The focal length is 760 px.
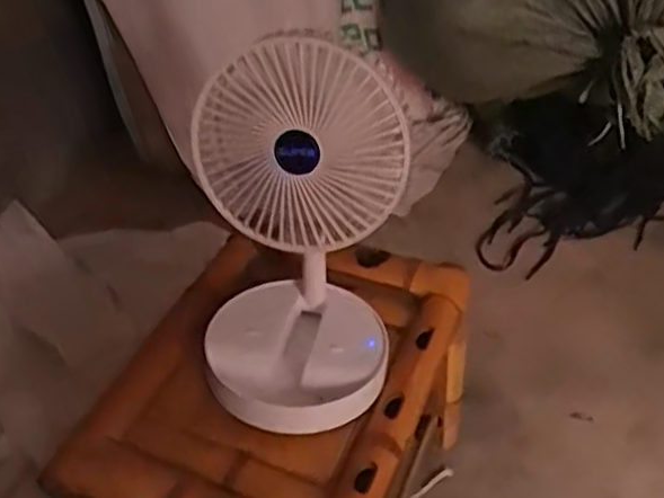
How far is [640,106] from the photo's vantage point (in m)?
1.026

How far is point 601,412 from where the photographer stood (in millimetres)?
967

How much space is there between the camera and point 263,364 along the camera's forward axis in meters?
0.666

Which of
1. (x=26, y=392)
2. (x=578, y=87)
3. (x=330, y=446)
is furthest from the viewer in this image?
(x=578, y=87)

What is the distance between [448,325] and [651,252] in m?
0.579

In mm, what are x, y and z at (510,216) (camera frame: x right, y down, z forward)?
(293, -53, 1257)

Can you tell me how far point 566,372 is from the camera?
95.8cm

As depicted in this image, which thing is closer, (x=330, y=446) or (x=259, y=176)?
(x=259, y=176)

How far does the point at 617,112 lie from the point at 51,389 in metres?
0.843

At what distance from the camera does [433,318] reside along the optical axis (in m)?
0.718

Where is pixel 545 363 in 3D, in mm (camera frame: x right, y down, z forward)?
(267, 143, 956)

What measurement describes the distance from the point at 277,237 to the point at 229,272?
0.676ft

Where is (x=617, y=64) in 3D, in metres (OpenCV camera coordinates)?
(0.377, -0.244, 1.011)

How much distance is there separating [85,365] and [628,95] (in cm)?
80.5

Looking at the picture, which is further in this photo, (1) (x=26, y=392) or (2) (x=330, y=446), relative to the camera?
(1) (x=26, y=392)

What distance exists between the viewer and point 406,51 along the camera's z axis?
1425 mm

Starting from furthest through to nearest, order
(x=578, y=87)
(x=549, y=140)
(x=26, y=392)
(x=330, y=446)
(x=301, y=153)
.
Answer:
(x=549, y=140) > (x=578, y=87) > (x=26, y=392) > (x=330, y=446) > (x=301, y=153)

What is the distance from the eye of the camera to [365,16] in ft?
4.205

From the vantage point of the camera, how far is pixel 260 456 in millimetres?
630

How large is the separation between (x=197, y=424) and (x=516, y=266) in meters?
0.668

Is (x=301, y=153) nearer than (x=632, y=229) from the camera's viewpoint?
Yes

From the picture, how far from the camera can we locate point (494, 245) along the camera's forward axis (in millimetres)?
1191

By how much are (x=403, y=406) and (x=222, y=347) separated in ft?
0.547
